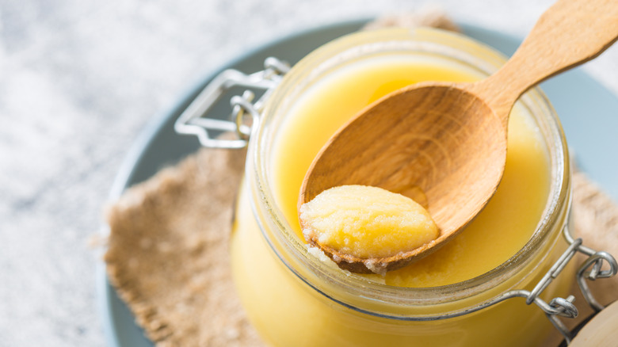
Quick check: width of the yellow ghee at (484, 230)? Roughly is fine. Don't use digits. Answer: seven centimetres
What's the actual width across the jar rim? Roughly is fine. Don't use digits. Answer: eight centimetres
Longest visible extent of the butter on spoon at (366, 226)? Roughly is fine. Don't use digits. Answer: four centimetres
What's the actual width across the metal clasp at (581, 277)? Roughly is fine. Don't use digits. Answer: two centimetres
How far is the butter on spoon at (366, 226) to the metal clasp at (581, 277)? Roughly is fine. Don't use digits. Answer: seven centimetres
